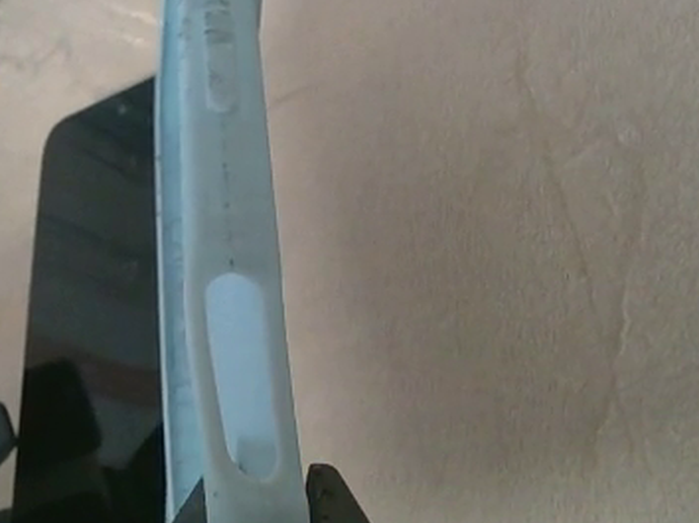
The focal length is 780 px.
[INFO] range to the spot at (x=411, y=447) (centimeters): 16.6
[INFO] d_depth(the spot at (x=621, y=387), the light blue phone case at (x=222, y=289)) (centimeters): 5.6
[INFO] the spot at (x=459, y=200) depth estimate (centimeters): 16.7
